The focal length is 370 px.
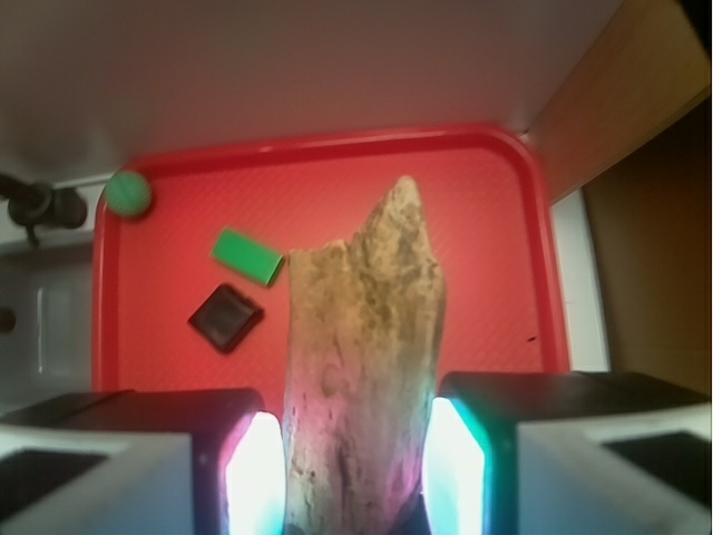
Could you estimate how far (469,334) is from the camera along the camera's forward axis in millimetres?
321

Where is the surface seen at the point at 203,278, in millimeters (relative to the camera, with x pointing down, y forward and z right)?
(5, 345, -128)

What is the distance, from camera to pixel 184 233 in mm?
352

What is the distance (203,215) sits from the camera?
1.159 ft

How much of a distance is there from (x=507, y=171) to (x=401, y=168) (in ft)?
0.326

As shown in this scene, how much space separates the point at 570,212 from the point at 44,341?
54.5 centimetres

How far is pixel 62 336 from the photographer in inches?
14.23

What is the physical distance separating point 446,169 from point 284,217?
15.9 centimetres

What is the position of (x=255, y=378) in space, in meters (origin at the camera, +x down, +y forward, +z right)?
(0.095, 0.328, -0.075)

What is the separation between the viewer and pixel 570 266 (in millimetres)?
333

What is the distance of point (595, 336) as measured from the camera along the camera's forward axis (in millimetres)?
324

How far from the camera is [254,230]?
13.69 inches

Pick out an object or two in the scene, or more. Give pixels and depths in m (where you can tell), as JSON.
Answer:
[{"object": "red tray", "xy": [491, 223], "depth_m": 0.334}, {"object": "wood chip", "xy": [362, 369]}]

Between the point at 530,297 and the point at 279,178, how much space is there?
10.10 inches

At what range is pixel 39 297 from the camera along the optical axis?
1.211 ft
